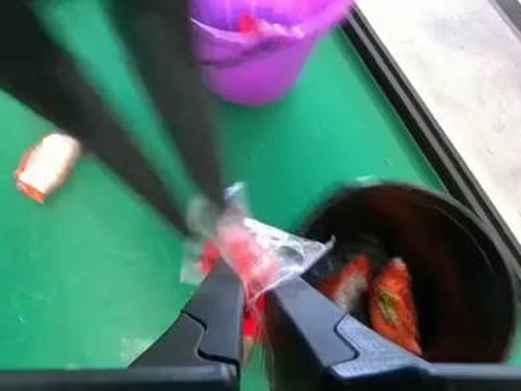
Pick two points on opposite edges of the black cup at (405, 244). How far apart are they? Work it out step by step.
Physical size ~ 13.7 cm
Endpoints: (348, 187), (509, 346)
Size in the image = sqrt((509 - 348)**2 + (346 - 187)**2) = 226 px
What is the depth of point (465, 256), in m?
0.30
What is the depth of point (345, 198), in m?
0.30
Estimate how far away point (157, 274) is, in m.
0.39
